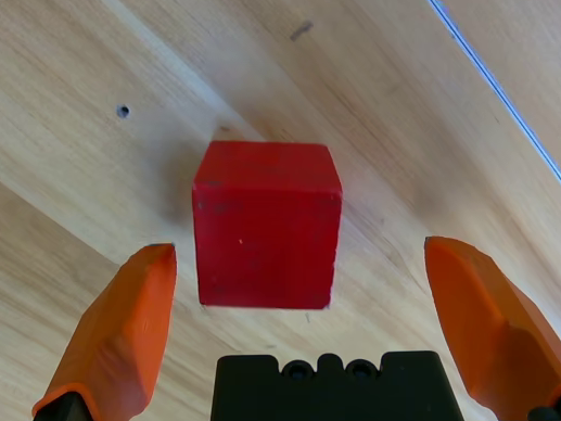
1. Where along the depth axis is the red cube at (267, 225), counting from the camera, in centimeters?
11.6 centimeters.
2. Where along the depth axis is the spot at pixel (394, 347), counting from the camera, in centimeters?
19.0 centimeters.
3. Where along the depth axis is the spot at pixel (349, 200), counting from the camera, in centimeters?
15.8 centimeters.
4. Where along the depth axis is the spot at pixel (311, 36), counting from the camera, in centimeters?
13.3 centimeters.
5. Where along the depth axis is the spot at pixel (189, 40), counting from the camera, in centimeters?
13.3 centimeters.
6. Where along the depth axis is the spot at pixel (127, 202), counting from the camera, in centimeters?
15.6 centimeters.
